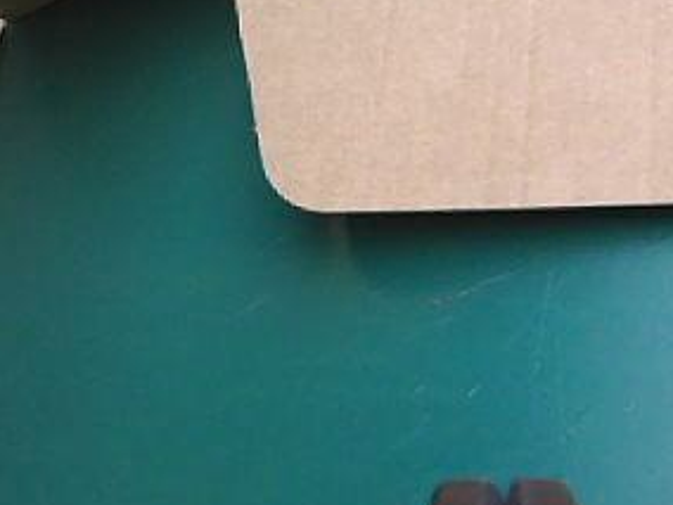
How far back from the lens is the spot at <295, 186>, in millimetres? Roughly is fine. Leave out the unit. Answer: 291
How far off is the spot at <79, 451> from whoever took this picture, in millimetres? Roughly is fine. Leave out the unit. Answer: 313
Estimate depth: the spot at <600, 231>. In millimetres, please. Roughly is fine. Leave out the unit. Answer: 272
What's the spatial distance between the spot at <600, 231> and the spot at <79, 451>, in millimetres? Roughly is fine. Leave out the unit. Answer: 145
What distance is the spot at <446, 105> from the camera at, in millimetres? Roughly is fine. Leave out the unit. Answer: 291
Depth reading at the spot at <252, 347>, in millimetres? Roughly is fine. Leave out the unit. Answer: 302
